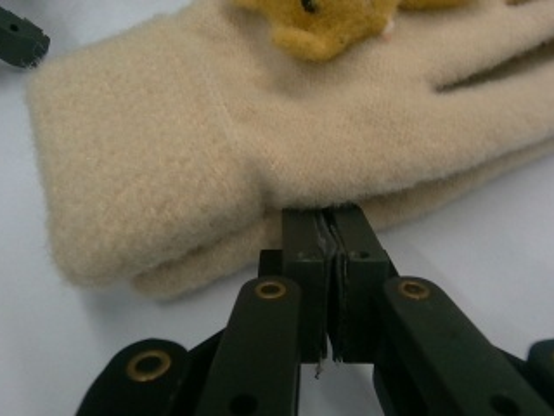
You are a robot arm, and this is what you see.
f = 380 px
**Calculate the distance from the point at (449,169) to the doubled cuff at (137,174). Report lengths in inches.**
Close to 3.2 inches.

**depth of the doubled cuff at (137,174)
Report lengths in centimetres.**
I'd estimate 9.4 centimetres.

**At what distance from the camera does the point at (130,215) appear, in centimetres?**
9.1 centimetres from the camera.

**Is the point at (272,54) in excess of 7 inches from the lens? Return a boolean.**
false

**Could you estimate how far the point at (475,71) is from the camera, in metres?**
It's 0.110 metres away.

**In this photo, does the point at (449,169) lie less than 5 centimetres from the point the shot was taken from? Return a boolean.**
false

